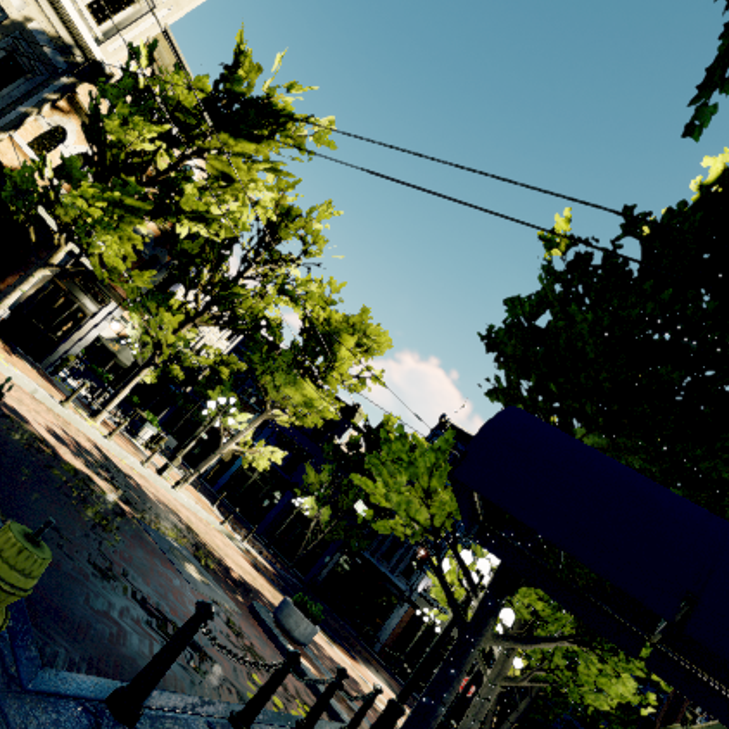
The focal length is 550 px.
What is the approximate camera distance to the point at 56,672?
149 inches

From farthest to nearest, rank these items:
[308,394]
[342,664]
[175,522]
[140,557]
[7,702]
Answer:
[308,394]
[342,664]
[175,522]
[140,557]
[7,702]

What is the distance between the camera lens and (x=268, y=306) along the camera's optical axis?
1858 centimetres

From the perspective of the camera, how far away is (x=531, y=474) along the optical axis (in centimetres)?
513

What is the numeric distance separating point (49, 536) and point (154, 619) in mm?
1629

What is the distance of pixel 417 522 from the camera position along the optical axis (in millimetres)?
7387

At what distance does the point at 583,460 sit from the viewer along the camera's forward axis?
5234mm

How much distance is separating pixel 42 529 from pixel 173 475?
23496 mm

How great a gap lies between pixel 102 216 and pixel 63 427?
5.04 meters

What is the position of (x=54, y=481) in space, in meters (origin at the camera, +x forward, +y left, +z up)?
(8.40, 4.70, -1.72)

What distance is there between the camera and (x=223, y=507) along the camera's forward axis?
36.6 m

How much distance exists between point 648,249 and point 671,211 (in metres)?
0.54

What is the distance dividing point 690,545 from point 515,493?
4.36 feet

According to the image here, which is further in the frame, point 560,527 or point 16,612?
point 560,527

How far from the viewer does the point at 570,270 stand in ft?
31.6

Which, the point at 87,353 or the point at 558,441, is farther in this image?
the point at 87,353

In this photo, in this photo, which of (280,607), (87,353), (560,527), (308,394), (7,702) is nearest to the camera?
(7,702)

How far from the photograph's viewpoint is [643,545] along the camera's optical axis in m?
4.64

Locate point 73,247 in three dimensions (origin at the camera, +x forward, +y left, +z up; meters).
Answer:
(14.22, 7.79, 3.16)

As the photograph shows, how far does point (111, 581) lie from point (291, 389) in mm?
14640

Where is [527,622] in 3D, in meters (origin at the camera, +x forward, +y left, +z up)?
(11.45, -3.14, -4.93)

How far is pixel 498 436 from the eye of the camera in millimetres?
5400

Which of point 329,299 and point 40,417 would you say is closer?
point 40,417
